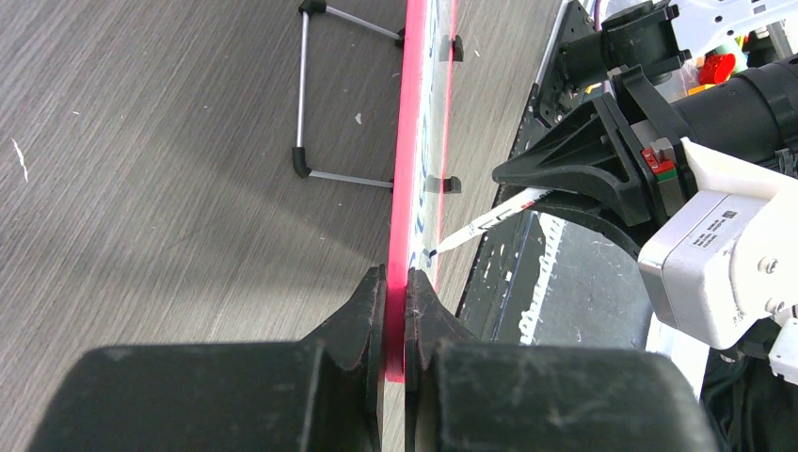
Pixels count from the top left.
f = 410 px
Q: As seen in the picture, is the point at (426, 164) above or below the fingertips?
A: In the picture, the point at (426, 164) is above the fingertips.
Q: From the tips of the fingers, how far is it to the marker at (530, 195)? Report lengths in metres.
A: 0.140 m away.
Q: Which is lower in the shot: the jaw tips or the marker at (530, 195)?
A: In the shot, the jaw tips appear lower than the marker at (530, 195).
